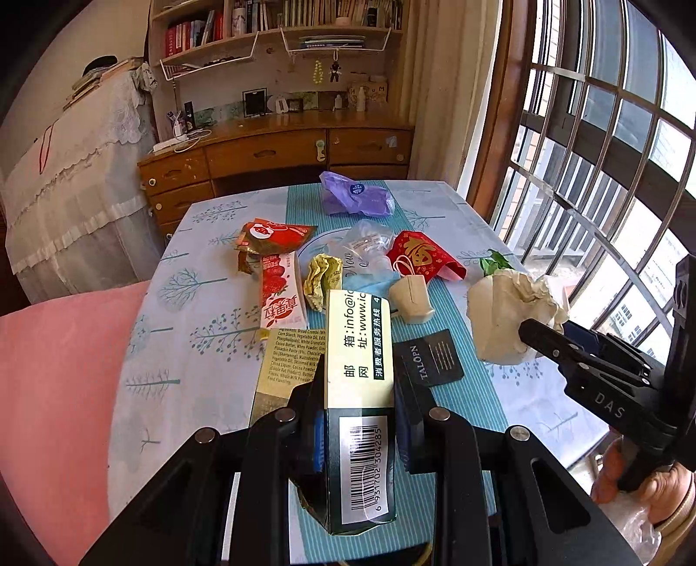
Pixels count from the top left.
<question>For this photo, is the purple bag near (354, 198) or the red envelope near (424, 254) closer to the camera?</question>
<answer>The red envelope</answer>
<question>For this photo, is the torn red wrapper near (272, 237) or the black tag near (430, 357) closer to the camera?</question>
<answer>The black tag</answer>
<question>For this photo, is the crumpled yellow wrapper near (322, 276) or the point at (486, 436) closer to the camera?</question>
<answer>The point at (486, 436)</answer>
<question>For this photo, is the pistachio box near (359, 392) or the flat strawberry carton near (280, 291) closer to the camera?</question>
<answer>The pistachio box</answer>
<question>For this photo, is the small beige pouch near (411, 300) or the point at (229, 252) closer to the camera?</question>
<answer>The small beige pouch near (411, 300)</answer>
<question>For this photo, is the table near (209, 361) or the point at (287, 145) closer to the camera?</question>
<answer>The table near (209, 361)</answer>
